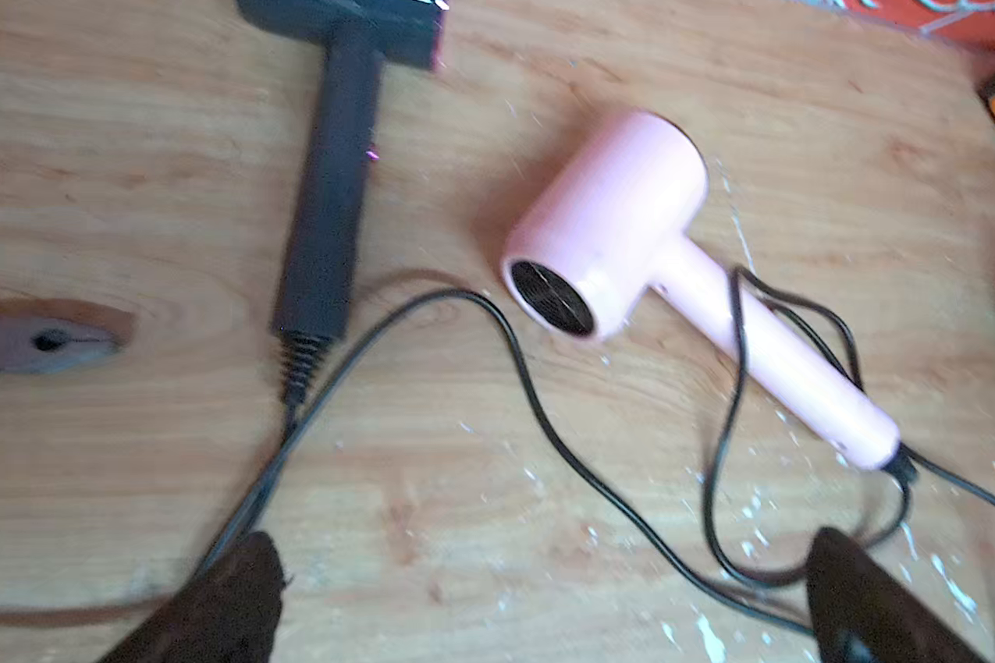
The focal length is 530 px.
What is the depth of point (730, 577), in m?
0.278
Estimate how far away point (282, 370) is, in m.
0.238
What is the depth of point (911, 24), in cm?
57.8
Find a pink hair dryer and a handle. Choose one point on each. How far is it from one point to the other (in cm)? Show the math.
Pink hair dryer: at (600, 242), depth ≈ 25.1 cm
Handle: at (329, 200), depth ≈ 25.6 cm
Difference across the image ≈ 13.3 cm
Depth difference = 25.6 - 25.1 = 0.5 cm
Straight-line distance = sqrt(difference across the image^2 + depth difference^2) = sqrt(13.3^2 + 0.5^2) = 13.3 cm
